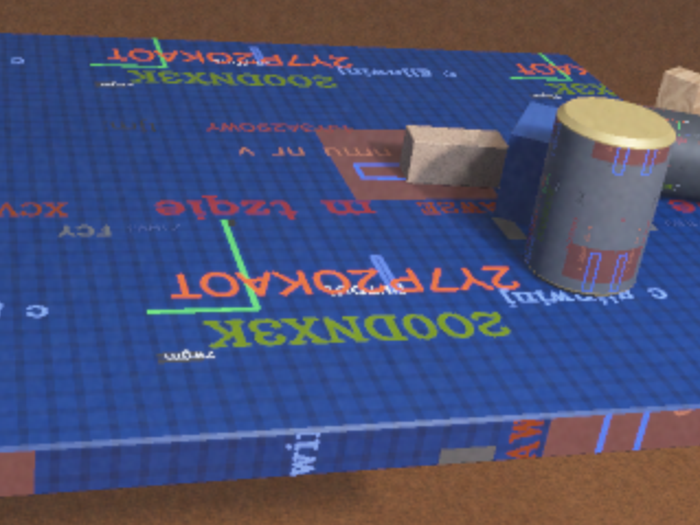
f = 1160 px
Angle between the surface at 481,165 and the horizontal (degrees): 90
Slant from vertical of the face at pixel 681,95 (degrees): 0
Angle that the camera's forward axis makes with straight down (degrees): 61
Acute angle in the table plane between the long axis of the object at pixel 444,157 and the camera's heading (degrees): 77
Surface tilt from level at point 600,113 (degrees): 0
